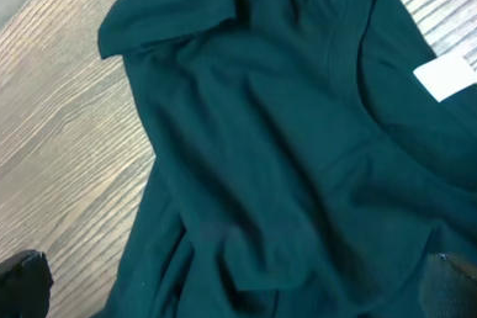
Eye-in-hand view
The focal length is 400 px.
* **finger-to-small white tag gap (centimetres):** 25.5
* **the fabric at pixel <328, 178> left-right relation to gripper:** right
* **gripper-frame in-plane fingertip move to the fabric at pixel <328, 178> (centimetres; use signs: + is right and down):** 7.0, 9.3
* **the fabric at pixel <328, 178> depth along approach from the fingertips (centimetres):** 19.3
